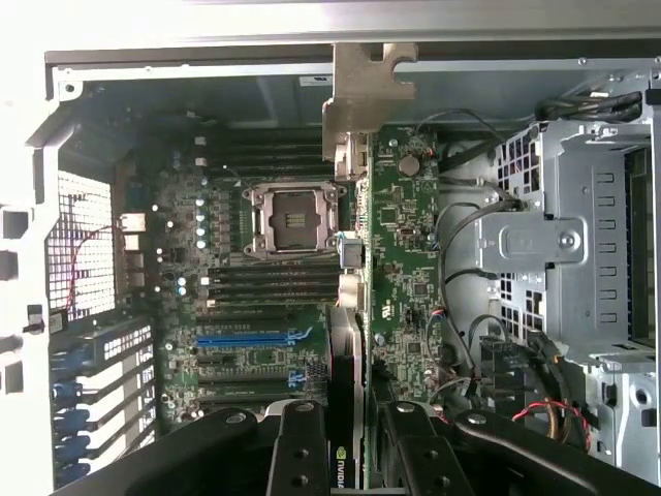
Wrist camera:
farther-by pixel <458, 138> vs pixel <215, 439> ... 0.326 meters
shallower of the drive cage at <578, 238> and pixel <39, 41> ... pixel <39, 41>
pixel <242, 353> vs pixel <589, 314> closest ... pixel <589, 314>
measured distance the gpu at <403, 259> to the drive cage at <578, 238> ... 0.152 meters
